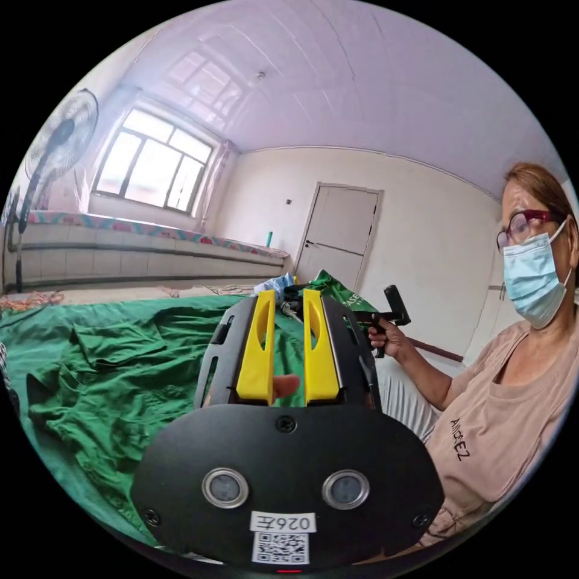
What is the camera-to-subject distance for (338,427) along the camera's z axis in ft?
0.145

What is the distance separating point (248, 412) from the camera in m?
0.048

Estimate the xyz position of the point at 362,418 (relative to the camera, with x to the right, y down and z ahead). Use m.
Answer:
(0.024, 0.043, 0.046)

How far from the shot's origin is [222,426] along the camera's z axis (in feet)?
0.142

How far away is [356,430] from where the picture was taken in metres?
0.043

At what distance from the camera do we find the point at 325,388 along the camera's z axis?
64 millimetres

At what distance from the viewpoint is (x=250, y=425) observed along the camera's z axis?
4.5 centimetres

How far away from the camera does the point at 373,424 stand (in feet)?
0.144

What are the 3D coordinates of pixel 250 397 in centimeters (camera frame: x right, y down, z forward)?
(-1.7, 4.2, 6.1)

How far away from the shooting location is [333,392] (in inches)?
2.46

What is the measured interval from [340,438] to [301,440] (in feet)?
0.041

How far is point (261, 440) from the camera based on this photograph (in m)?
0.041

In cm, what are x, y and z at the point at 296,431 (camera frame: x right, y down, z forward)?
(0.1, 4.3, 4.4)
